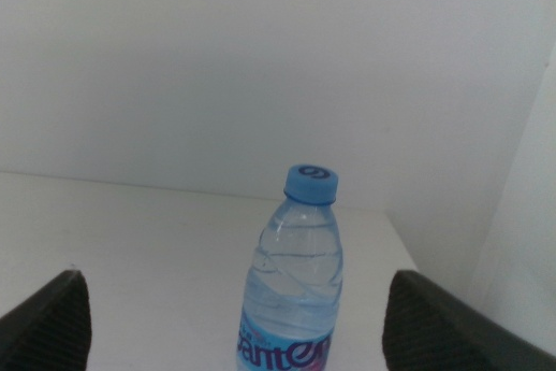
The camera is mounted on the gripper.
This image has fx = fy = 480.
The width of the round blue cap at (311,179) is 3 cm.
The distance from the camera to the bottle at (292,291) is 31 cm.
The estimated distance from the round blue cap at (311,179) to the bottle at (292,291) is 7 cm.
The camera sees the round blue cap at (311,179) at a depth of 29 cm.
